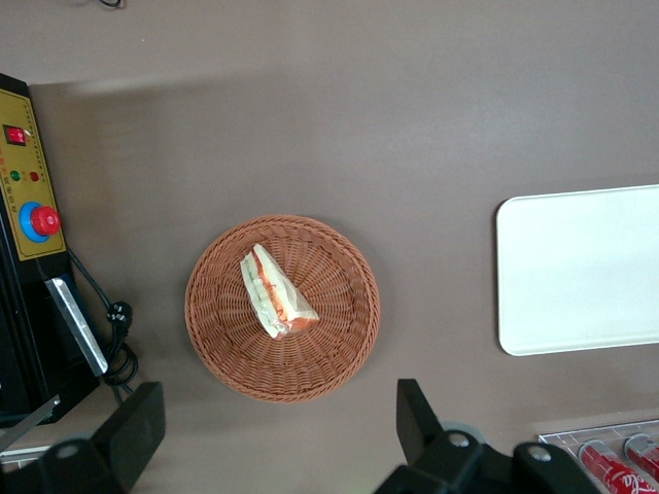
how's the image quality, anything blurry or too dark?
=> The image is clear and evenly lit, with soft shadows on the surface.
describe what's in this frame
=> A wrapped sandwich sits in a round wicker basket on a grey surface, with a white board to the right, red cans at the lower right, a black machine with a yellow control panel on the left, and dark gripper parts along the bottom.
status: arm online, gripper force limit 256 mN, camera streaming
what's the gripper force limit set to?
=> 256 mN
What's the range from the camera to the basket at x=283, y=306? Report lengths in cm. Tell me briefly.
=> The camera is separated from the basket at x=283, y=306 by 55.5 centimeters.
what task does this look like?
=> It looks like the gripper is about to pick up or has just placed a wrapped food item, but a single frame can't confirm which.
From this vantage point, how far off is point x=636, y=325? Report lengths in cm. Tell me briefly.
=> Point x=636, y=325 appears at a camera distance of 66.2 centimeters.
